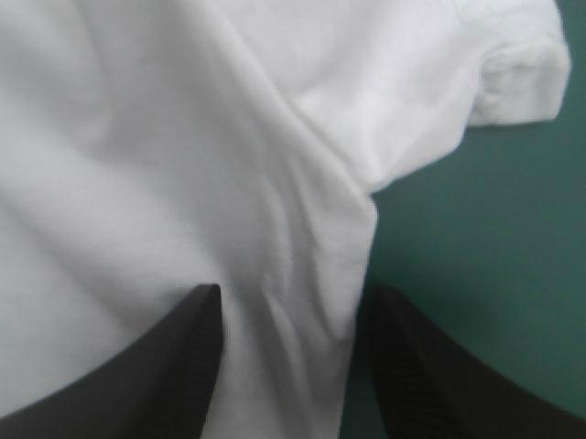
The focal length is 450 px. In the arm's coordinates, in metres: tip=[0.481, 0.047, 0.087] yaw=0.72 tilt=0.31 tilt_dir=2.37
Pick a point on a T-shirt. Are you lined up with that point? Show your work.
T-shirt: pixel (192, 142)
Where the gripper would land: (296, 316)
Error right in the image: about -0.028 m
Error up in the image: about 0.047 m
Image right, in the arm's axes = (cos(yaw), sin(yaw)) = (cos(0.72), sin(0.72)) = (0.752, 0.659)
Image up, in the arm's axes = (-sin(yaw), cos(yaw)) = (-0.659, 0.752)
Move = error right * image right + error up * image up = -0.028 * (0.752, 0.659) + 0.047 * (-0.659, 0.752) = (-0.052, 0.017) m
Target = tip + move = (0.481, 0.047) + (-0.052, 0.017) = (0.429, 0.064) m
Distance to move = sqrt((-0.052)^2 + 0.017^2) = 0.055 m
Lined up (within 0.02 m)? 0.055 >= 0.02, so no
